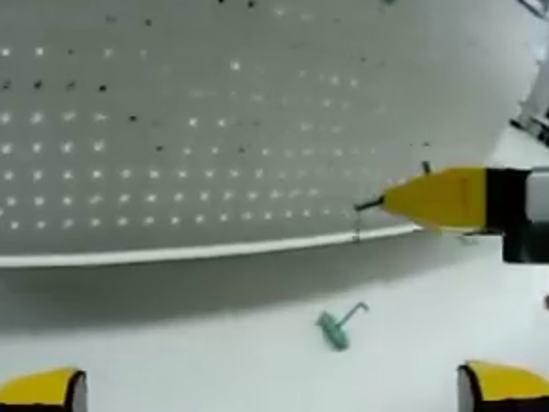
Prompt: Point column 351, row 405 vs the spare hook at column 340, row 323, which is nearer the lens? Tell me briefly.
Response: Point column 351, row 405, I think.

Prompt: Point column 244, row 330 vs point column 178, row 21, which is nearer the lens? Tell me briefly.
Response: Point column 178, row 21, I think.

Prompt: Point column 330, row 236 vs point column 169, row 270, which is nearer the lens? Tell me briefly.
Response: Point column 169, row 270, I think.

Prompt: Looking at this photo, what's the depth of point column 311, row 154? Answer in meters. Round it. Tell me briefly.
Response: Estimated at 0.40 m.

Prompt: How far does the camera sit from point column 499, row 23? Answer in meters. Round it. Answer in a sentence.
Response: The depth is 0.41 m.

